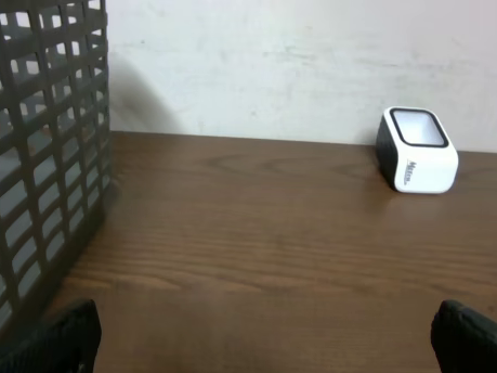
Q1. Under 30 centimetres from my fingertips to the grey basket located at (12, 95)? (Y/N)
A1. Y.

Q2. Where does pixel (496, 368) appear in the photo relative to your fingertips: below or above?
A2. Below.

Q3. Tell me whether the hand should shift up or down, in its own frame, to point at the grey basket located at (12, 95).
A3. Up.

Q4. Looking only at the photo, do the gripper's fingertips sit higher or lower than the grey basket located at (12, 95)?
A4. Lower.

